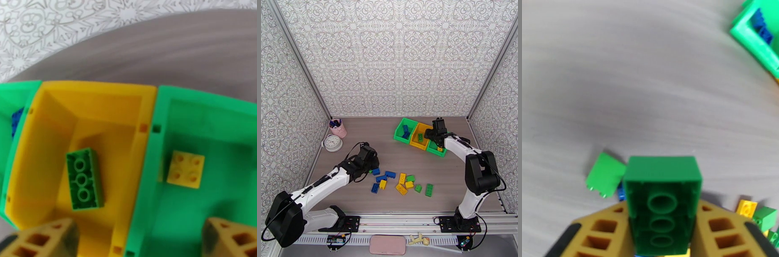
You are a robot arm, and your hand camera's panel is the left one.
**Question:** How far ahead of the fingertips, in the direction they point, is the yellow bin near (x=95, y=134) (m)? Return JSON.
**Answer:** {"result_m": 0.140}

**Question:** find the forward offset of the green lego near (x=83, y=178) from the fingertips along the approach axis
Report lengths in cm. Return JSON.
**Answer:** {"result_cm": 9.0}

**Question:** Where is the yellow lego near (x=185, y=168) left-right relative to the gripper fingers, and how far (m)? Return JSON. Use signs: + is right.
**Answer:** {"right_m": 0.038}

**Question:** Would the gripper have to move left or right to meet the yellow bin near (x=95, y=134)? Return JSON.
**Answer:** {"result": "left"}

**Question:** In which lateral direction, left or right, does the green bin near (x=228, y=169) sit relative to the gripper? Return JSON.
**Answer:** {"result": "right"}

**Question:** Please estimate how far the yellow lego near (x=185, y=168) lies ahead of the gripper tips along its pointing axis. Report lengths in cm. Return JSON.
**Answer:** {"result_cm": 8.2}

